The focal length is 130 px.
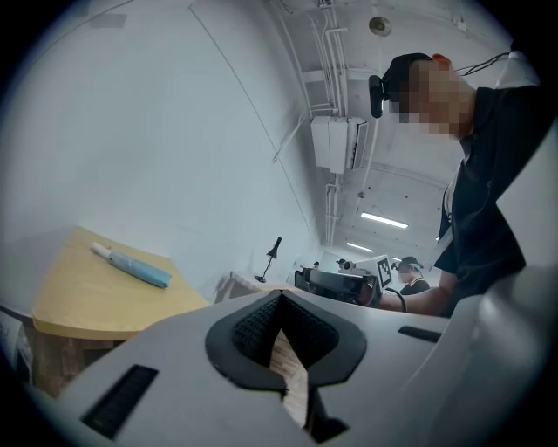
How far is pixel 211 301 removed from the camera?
1.127 meters

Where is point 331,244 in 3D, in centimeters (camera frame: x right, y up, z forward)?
(238.9, -100.0, 588.1)

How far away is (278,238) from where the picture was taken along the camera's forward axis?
137.3 cm

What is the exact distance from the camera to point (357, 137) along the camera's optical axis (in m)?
1.416

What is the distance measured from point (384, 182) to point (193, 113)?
359.1 cm

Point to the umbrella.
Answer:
(133, 266)

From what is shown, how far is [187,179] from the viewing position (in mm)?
710

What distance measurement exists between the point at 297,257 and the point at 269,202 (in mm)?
2122

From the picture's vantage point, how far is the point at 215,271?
1.114 m

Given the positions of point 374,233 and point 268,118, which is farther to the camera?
point 374,233

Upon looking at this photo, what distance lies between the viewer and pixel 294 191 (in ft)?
6.755

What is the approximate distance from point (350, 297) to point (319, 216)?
160.23 inches

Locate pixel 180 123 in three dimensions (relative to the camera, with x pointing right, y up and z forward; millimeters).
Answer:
(-574, 577, 542)

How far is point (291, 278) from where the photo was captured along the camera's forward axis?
10.663 feet

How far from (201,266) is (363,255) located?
674.9 centimetres

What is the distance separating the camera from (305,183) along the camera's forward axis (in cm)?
240.3

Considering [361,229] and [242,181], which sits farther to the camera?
[361,229]

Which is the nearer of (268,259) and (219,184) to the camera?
(219,184)
